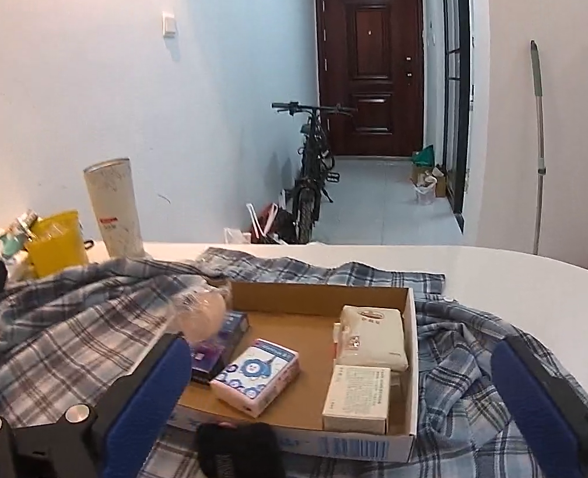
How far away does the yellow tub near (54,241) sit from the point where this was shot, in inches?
about 19.2 in

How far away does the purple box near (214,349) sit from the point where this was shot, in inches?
about 13.3 in

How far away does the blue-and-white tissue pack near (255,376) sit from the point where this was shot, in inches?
about 11.6 in

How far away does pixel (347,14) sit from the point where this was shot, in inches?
about 137.1 in

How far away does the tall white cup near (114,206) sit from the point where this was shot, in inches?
about 20.7 in

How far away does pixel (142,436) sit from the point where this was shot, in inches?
about 3.0 in

